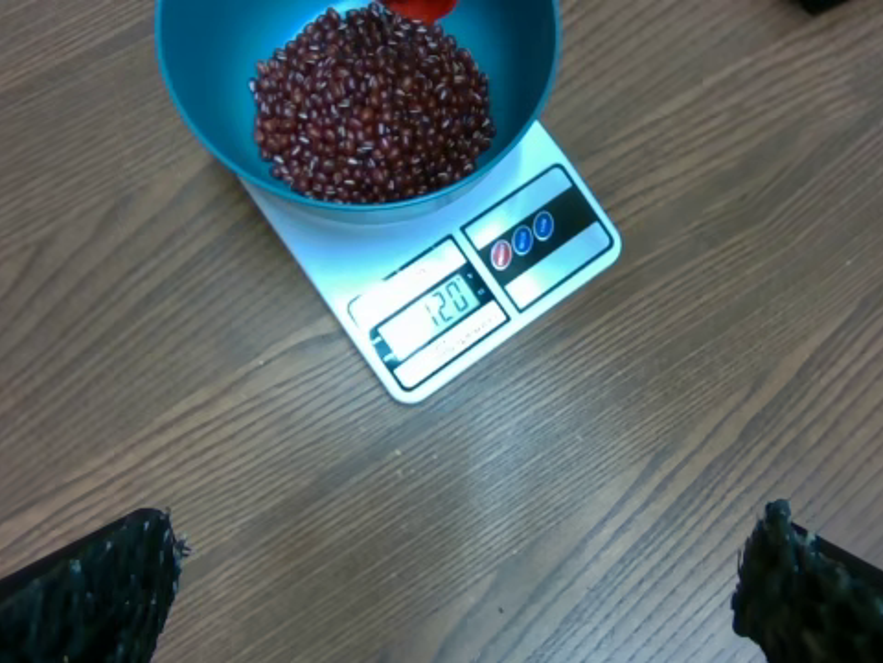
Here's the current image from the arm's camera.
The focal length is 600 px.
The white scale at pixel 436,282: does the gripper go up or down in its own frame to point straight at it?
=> It's down in the gripper's frame.
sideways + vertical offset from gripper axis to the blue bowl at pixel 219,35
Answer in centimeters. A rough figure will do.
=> Move 12 cm left and 8 cm up.
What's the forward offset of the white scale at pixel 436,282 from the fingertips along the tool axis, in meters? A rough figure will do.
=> It's 0.22 m.
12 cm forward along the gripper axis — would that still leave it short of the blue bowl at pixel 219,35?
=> Yes
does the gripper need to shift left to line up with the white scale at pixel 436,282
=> Yes
